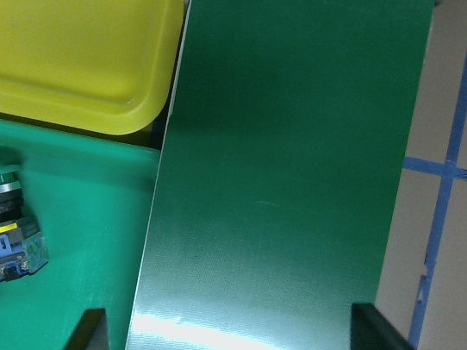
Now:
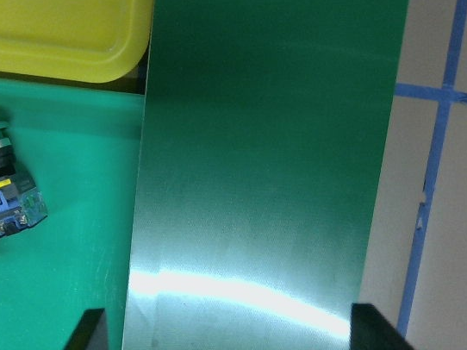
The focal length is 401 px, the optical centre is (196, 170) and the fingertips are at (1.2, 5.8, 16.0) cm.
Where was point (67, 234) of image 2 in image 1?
[66, 281]
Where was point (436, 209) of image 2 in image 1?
[437, 283]
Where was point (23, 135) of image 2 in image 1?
[33, 180]
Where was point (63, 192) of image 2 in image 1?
[66, 239]
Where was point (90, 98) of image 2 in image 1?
[103, 148]
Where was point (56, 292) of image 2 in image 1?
[48, 342]
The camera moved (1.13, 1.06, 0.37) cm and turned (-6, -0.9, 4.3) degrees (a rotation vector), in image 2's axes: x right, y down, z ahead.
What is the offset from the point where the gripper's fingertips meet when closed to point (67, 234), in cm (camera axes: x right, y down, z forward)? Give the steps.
Match in image 1: (66, 281)
Lens distortion: small
With the camera's turn undone = (66, 281) rotated by (6, 0.9, -4.3) degrees = (83, 245)
Shift in x = 83 - 67 = 16 px
Pixels from centre = 83 - 196 = -113 px
Depth = (focal length * move right - pixels from centre * move ahead) / shift = (401 * 1.13 - (-113) * 0.37) / 16 = (453.13 - (-41.81)) / 16 = 494.94 / 16 = 30.9 cm
Right of the camera = (x - centre x) * depth / focal length = (67 - 196) * 30.9 / 401 = -9.9 cm
Down from the camera = (y - centre y) * depth / focal length = (234 - 170) * 30.9 / 401 = 4.9 cm
From the fingertips = (right, down, depth) - fingertips = (-9.9, 4.9, 30.9) - (1.2, 5.8, 16.0) = (-11.1, -0.9, 14.9) cm
Between the fingers? no
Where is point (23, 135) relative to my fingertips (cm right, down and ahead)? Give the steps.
Match in image 1: (33, 180)
Lens distortion: small
With the camera's turn undone = (33, 180) rotated by (6, 0.9, -4.3) degrees = (40, 150)
Shift in x = 40 - 23 = 17 px
Pixels from centre = 40 - 196 = -156 px
Depth = (focal length * move right - pixels from centre * move ahead) / shift = (401 * 1.13 - (-156) * 0.37) / 17 = (453.13 - (-57.72)) / 17 = 510.85 / 17 = 30.1 cm
Right of the camera = (x - centre x) * depth / focal length = (23 - 196) * 30.1 / 401 = -13.0 cm
Down from the camera = (y - centre y) * depth / focal length = (135 - 170) * 30.1 / 401 = -2.6 cm
From the fingertips = (right, down, depth) - fingertips = (-13.0, -2.6, 30.1) - (1.2, 5.8, 16.0) = (-14.2, -8.4, 14.1) cm
Between the fingers? no
